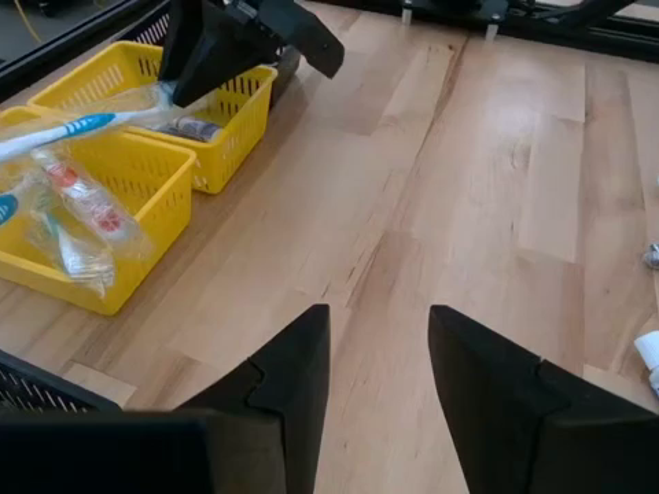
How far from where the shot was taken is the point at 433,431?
0.228 m

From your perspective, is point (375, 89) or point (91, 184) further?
point (375, 89)

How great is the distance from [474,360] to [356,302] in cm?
20.5

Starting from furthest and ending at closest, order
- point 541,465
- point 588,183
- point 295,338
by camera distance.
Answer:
point 588,183, point 295,338, point 541,465

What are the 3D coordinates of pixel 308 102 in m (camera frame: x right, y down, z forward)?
(-0.021, -0.141, 0.435)

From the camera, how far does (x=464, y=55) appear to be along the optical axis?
0.508m

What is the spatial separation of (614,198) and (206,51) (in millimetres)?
328

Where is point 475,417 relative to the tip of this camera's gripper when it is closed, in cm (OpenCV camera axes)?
(1.3, 1.0, -3.2)

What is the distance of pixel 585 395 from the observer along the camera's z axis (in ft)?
0.199

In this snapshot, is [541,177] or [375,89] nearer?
[541,177]

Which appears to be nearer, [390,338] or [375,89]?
[390,338]

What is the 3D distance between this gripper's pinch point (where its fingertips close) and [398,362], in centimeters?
15.4

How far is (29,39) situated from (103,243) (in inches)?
111.74

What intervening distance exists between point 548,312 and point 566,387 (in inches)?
9.44

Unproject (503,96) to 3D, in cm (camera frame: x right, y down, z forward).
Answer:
(17.8, -15.4, 45.0)

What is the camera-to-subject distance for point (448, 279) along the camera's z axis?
294 mm

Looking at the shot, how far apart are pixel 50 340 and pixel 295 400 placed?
0.825ft

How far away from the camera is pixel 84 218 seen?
0.241 metres

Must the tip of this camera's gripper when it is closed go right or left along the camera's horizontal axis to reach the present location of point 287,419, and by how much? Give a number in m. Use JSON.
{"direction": "left", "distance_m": 0.019}

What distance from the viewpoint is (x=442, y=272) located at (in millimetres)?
298

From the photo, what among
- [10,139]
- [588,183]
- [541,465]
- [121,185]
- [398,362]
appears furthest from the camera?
[588,183]

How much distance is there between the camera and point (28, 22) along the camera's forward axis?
2.379m

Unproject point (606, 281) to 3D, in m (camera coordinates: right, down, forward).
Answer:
(0.188, 0.024, 0.294)

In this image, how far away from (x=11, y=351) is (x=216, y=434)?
0.280 m

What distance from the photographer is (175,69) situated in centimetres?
32.3

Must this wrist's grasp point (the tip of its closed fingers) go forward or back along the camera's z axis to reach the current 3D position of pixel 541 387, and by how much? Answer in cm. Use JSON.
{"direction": "back", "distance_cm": 4.6}

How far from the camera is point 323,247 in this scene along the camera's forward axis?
31.1cm
